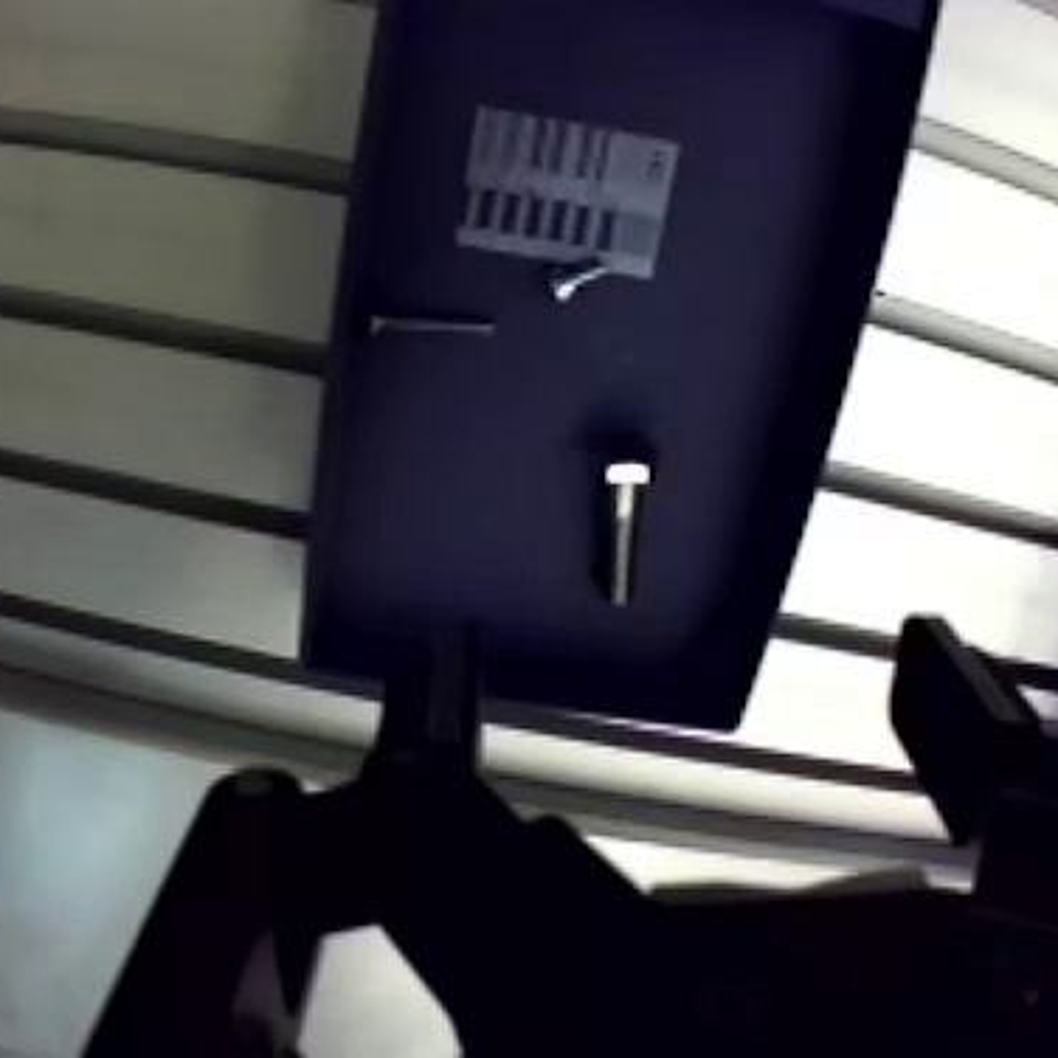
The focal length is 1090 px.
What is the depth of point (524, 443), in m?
0.288
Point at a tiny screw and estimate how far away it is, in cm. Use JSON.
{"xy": [578, 279], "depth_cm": 26.3}
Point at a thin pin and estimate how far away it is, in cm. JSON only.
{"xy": [431, 324], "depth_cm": 26.8}
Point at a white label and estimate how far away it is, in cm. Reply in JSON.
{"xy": [566, 187], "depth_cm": 25.7}
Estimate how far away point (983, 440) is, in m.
0.292
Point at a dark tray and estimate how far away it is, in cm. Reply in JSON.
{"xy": [738, 423], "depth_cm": 28.5}
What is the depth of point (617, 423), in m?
0.285
